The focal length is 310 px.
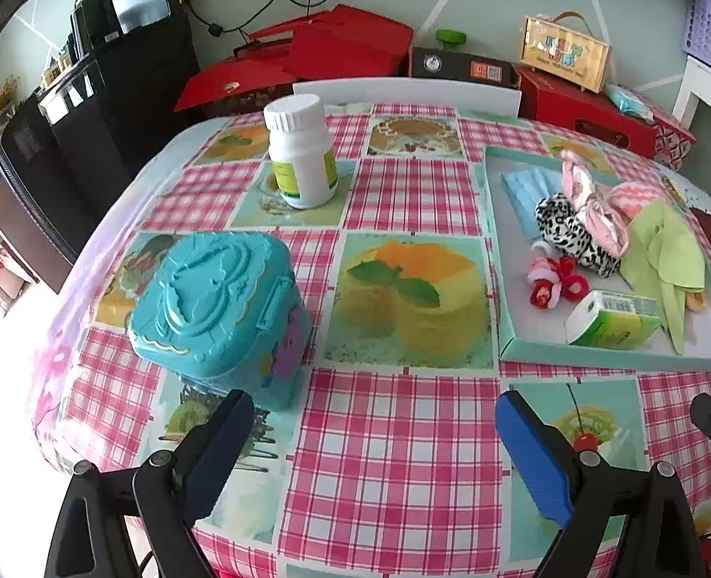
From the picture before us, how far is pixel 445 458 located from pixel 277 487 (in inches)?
3.86

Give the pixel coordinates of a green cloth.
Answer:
[665,259]

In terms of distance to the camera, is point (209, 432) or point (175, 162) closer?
point (209, 432)

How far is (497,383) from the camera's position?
173mm

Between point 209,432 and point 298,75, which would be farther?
point 298,75

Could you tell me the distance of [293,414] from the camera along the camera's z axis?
177 mm

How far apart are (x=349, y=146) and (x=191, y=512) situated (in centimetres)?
37.6

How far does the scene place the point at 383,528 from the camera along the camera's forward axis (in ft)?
0.419

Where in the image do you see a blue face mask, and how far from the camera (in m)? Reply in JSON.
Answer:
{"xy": [528, 193], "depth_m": 0.248}

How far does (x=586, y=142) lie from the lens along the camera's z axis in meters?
0.348

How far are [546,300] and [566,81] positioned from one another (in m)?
0.662

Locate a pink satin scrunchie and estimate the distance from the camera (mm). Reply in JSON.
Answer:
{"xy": [593, 203], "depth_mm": 174}

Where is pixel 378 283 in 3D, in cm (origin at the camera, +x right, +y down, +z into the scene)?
(1.6, -0.4, 22.7)

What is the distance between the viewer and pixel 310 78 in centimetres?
46.4

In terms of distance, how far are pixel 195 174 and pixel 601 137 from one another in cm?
71.8

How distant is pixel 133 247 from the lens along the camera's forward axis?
27.9 centimetres

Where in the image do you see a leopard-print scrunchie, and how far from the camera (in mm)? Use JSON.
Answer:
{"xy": [570, 233], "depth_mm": 190}

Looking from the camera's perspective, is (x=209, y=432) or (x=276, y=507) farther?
(x=276, y=507)

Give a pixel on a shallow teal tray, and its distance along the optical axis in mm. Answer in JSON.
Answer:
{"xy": [601, 357], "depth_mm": 152}

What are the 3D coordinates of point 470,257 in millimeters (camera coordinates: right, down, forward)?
(90, -25, 232)

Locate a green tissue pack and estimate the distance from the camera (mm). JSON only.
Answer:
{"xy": [612, 322], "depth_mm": 140}

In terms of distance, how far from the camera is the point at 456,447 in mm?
153

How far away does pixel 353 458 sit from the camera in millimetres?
157
